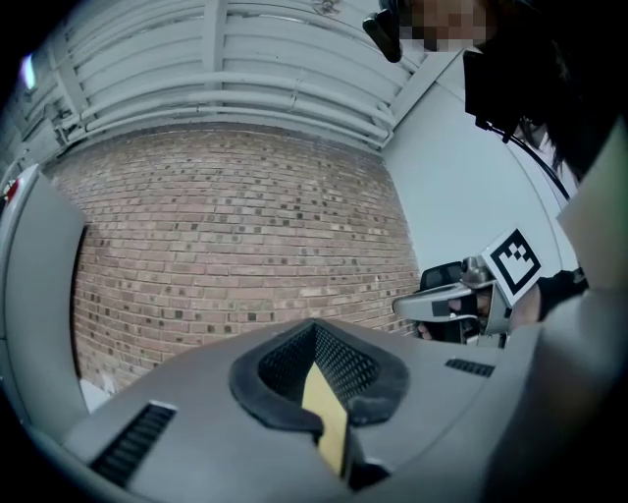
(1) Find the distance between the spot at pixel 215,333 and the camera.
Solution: about 59.6 cm
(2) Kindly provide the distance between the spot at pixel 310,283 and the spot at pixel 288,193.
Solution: about 61.9 cm
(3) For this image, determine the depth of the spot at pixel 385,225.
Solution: about 119.1 cm
